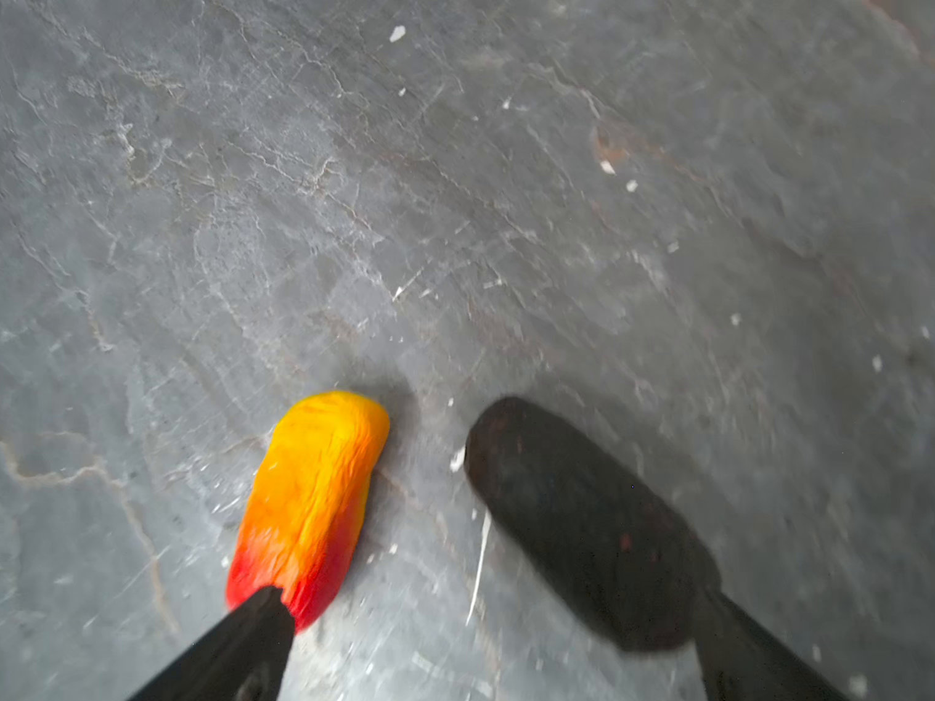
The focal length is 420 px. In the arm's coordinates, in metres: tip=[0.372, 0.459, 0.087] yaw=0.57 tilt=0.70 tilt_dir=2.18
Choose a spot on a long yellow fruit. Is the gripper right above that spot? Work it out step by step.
Long yellow fruit: pixel (304, 510)
Spot straight below the gripper: (502, 545)
Gap right in the picture ≈ -0.066 m
Gap up in the picture ≈ 0.015 m
Picture right, in the arm's axes = (cos(yaw), sin(yaw)) = (cos(0.57), sin(0.57)) = (0.842, 0.540)
Picture up, in the arm's axes = (-sin(yaw), cos(yaw)) = (-0.540, 0.842)
Move = gap right × picture right + gap up × picture up = -0.066 × (0.842, 0.540) + 0.015 × (-0.540, 0.842) = (-0.064, -0.023) m
New position = tip + move = (0.372, 0.459) + (-0.064, -0.023) = (0.308, 0.436) m
Length of the move = √((-0.064)² + (-0.023)²) = 0.068 m
Lined up (within 0.02 m)? 0.068 ≥ 0.02, so no
